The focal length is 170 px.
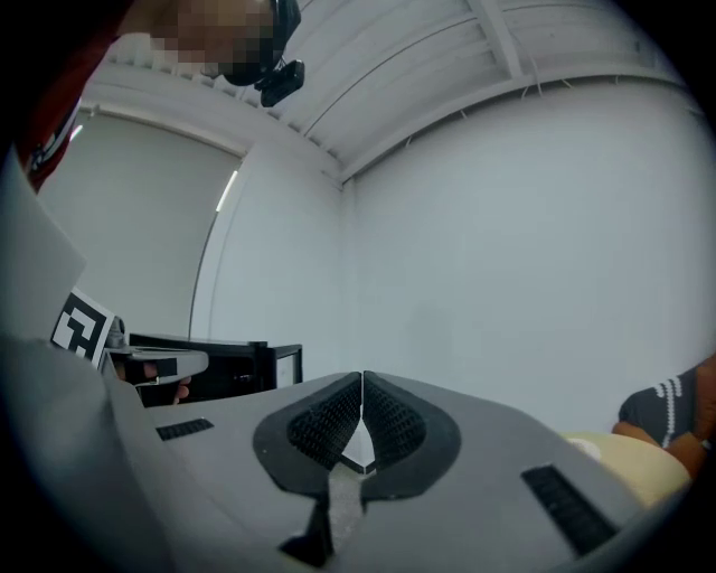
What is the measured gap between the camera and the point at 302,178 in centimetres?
138.9

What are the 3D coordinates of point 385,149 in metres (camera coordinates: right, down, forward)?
(0.227, -1.324, 1.343)

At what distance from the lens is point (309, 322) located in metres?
1.208

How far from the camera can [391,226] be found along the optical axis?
1.294 metres

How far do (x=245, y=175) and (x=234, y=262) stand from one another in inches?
27.50

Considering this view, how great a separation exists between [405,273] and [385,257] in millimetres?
228

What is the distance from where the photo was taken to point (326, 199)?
1.581 m

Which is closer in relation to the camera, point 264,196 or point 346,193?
point 264,196

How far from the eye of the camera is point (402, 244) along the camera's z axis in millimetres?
1193

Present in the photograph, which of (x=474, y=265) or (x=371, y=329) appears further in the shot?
(x=371, y=329)

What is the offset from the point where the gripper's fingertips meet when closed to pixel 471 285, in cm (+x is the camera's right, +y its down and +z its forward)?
(61.1, -6.0, 72.5)

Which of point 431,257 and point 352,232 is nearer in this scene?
point 431,257

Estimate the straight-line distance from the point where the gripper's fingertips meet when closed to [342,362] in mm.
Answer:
1367

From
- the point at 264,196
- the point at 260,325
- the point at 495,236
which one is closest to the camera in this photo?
the point at 495,236

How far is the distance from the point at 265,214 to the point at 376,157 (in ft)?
3.953

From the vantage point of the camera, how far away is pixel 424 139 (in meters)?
1.184

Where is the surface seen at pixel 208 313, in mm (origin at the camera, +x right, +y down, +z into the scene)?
(-832, 145, 723)

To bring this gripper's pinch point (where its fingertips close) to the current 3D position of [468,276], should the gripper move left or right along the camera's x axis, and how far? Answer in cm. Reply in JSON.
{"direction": "right", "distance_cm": 60.2}

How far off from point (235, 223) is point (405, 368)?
1.455 m

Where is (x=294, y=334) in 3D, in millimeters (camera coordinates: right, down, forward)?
(-464, 325, 1100)

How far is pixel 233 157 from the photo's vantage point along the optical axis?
3.488 feet

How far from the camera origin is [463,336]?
814 millimetres

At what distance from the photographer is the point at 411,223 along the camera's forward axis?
116.7 cm

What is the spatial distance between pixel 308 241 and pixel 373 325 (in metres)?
0.855

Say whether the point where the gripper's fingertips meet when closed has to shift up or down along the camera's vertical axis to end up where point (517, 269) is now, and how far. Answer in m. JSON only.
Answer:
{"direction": "up", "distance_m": 0.145}

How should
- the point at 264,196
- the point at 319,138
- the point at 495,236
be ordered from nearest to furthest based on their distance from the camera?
the point at 495,236, the point at 264,196, the point at 319,138

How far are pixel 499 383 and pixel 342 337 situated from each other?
3.737ft
